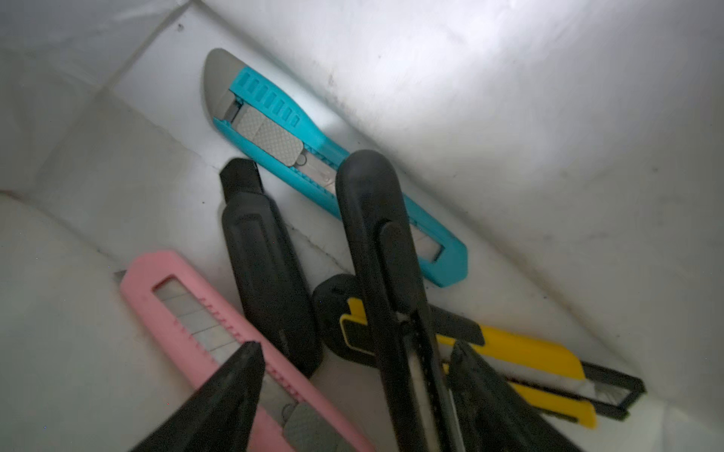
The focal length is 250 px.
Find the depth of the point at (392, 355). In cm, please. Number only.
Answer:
8.7
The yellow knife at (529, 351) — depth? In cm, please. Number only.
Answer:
12.2
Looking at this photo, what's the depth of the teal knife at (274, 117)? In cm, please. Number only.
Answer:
12.9
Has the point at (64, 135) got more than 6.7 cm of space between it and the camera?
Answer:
yes
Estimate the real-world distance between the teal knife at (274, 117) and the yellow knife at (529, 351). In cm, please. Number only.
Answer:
16.6
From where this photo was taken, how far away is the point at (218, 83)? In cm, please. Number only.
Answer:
13.3
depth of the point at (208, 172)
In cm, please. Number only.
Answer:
13.7
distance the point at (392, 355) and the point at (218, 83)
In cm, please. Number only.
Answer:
14.6
